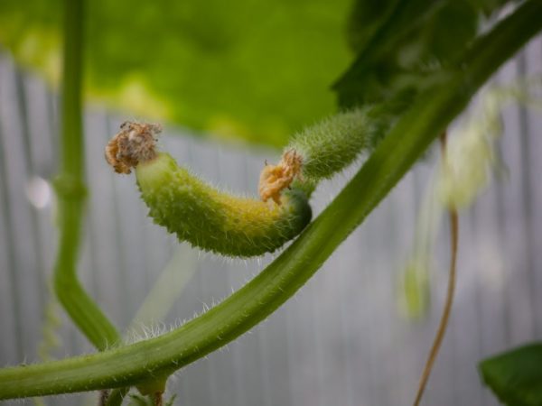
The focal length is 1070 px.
For the curved cucumber, the width is 1.4 cm.
